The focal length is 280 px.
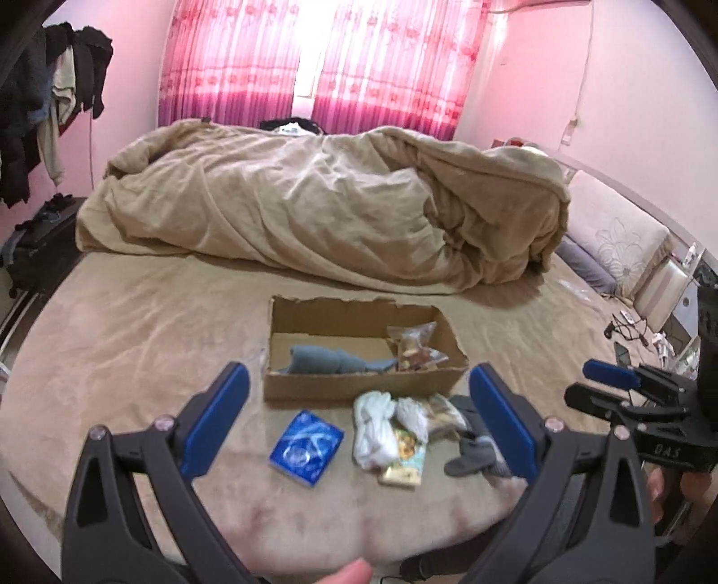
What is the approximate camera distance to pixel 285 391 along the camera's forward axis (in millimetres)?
292

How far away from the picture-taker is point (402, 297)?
21.64 inches

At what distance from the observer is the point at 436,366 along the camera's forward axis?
38.6 centimetres

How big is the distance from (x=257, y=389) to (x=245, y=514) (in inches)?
6.31

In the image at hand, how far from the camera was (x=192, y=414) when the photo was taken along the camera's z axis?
0.241ft

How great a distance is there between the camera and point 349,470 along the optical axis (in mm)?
261

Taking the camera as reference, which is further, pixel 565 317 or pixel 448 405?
pixel 565 317

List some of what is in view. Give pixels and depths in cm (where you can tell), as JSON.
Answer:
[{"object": "clear snack bag", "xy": [415, 344]}, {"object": "cardboard box", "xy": [359, 387], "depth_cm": 30.9}, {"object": "suitcase", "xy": [36, 243]}, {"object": "blue packet", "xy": [308, 447], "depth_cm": 25.5}, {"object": "rolled grey-blue sock", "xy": [332, 360], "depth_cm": 28.6}, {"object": "bunched beige duvet", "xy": [337, 211], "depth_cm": 49.0}]

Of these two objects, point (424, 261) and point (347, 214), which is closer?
point (347, 214)

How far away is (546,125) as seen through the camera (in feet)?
5.04

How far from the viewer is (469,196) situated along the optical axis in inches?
19.60

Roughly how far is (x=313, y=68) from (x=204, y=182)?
8.125 ft

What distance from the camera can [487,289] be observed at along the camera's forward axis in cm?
66.0

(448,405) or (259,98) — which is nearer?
(448,405)

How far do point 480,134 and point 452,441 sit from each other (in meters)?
3.04

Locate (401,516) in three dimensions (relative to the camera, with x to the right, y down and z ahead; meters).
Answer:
(0.050, 0.253, 0.228)

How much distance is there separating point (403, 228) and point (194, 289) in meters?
0.39

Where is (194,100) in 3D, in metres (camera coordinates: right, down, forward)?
(-1.555, -1.821, 1.837)
